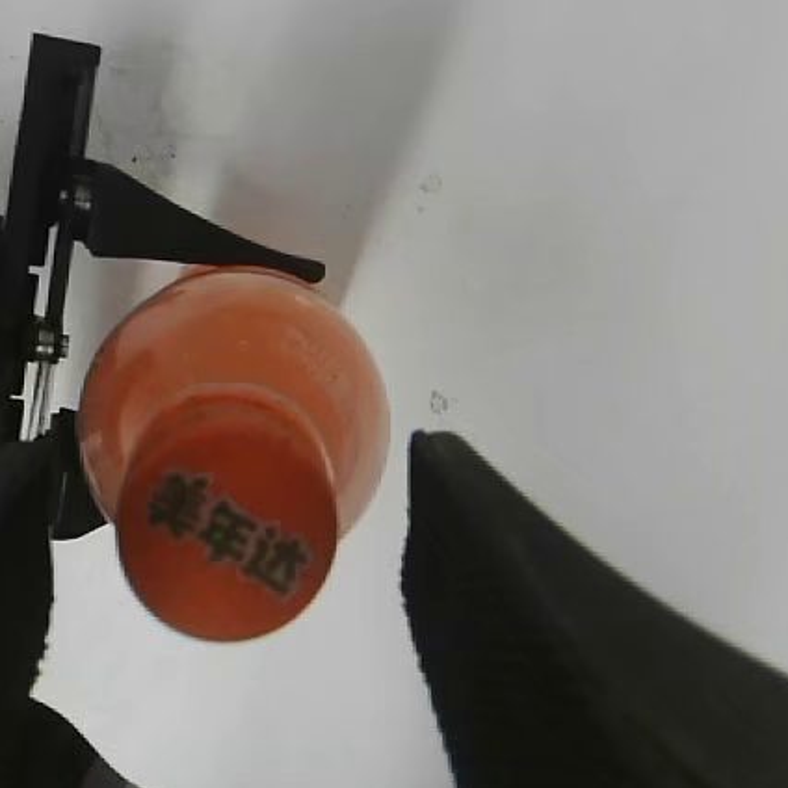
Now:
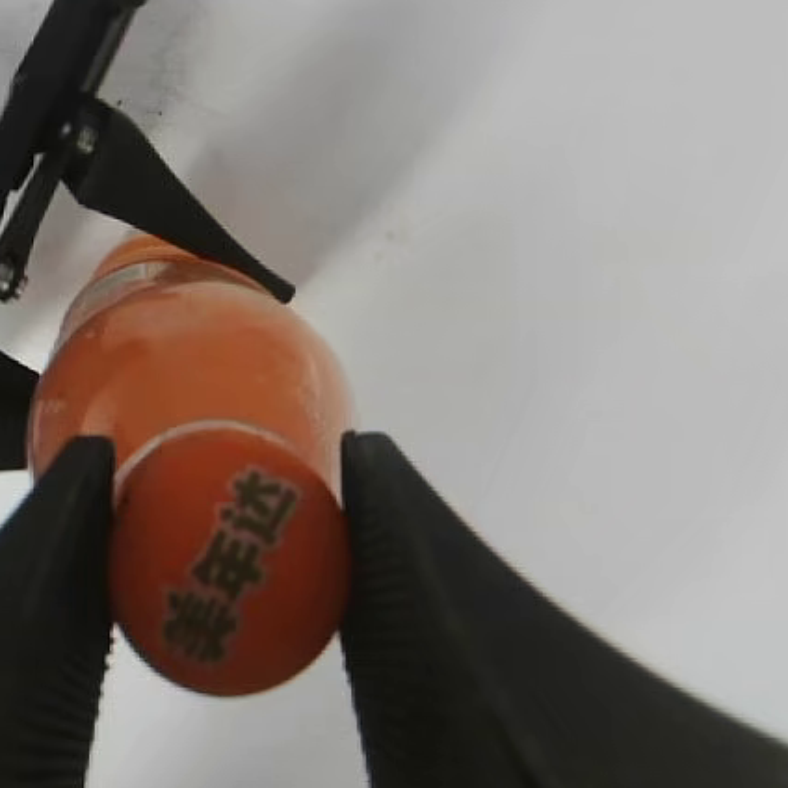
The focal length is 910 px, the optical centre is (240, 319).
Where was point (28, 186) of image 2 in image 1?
[54, 258]
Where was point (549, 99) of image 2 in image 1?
[528, 6]
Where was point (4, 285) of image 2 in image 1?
[49, 349]
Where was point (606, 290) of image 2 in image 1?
[654, 165]
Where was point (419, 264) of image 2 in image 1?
[458, 205]
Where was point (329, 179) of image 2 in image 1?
[345, 157]
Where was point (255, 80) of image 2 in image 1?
[246, 94]
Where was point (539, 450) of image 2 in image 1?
[644, 342]
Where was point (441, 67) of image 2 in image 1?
[413, 17]
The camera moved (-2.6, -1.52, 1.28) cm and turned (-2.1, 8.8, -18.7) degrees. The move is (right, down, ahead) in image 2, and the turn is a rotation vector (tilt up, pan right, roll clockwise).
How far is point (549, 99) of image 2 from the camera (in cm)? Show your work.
In image 1: (528, 6)
Lens distortion: small
Corrected for the turn = (528, 6) rotated by (2.1, -8.8, 18.7) degrees = (471, 67)
Parallax in x = 471 - 549 = -78 px
Pixels from centre = 471 - 240 = 231 px
Depth = (focal length * move right - pixels from centre * move ahead) / parallax = (910 * (-2.6) - 231 * 1.28) / (-78) = (-2366 - 295.68) / (-78) = -2661.68 / (-78) = 34.1 cm
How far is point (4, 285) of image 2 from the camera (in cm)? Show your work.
In image 1: (49, 349)
Lens distortion: small
Corrected for the turn = (49, 349) rotated by (2.1, -8.8, 18.7) degrees = (-95, 228)
Parallax in x = -95 - 4 = -99 px
Pixels from centre = -95 - 240 = -335 px
Depth = (focal length * move right - pixels from centre * move ahead) / parallax = (910 * (-2.6) - (-335) * 1.28) / (-99) = (-2366 - (-428.8)) / (-99) = -1937.2 / (-99) = 19.6 cm
